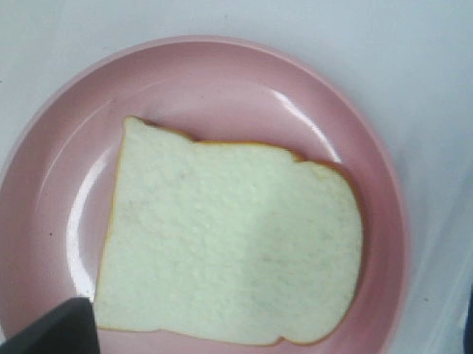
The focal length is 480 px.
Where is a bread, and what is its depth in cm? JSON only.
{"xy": [235, 239], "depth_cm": 24.5}
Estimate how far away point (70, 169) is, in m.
0.263
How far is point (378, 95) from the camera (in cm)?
26.9
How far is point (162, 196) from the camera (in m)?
0.247
